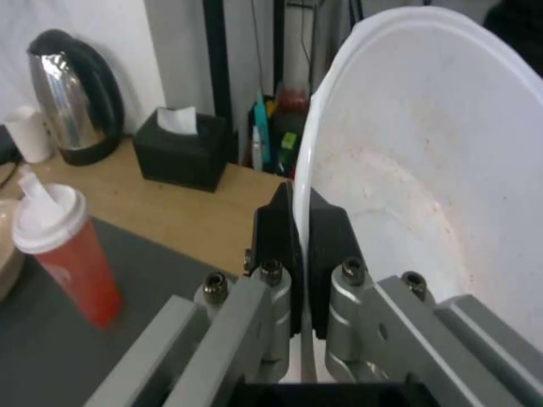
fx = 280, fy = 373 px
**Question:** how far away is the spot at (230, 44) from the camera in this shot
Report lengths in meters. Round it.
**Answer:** Around 0.90 m.

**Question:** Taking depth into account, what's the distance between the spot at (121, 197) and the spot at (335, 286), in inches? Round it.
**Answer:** Roughly 28 in.

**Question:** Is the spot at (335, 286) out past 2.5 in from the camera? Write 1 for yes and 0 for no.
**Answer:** 1

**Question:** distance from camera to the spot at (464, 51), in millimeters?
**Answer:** I'd estimate 169 mm.

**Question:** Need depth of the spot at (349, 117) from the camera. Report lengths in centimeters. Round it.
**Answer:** About 18 cm.

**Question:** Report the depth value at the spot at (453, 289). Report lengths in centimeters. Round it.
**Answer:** Approximately 20 cm.

